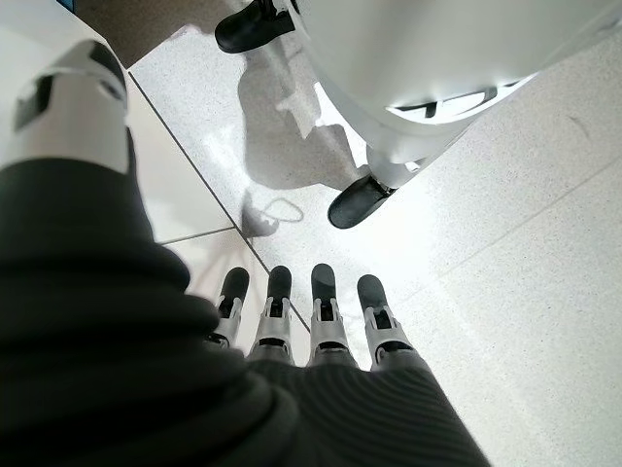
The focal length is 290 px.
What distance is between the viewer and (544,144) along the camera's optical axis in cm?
45.3

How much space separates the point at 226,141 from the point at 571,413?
0.746 meters

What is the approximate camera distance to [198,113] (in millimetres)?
488

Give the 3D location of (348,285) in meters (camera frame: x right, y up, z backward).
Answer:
(0.109, -0.086, -0.496)

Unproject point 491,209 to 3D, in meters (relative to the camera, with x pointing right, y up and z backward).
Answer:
(0.337, 0.043, -0.466)

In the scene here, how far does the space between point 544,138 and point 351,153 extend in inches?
12.16

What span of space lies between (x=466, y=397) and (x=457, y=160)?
1.318ft

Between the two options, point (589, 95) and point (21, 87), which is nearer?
point (21, 87)

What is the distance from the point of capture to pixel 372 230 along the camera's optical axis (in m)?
0.490

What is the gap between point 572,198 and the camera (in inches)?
17.65

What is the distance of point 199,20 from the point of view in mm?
478

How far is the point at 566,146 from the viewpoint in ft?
1.468

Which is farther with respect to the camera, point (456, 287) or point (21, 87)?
point (456, 287)

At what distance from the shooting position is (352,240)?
19.33 inches

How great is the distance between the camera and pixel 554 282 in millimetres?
458

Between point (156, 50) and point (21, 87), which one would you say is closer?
point (21, 87)

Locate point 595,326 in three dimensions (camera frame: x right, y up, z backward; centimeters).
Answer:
(51.3, -15.0, -45.7)

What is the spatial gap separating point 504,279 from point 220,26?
61.8cm

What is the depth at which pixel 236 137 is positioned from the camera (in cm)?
48.4

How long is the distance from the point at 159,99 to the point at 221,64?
4.81 inches

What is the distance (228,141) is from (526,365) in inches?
24.56
